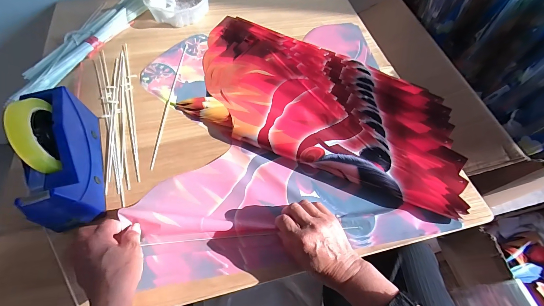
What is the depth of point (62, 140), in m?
0.344
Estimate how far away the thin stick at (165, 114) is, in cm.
51.7
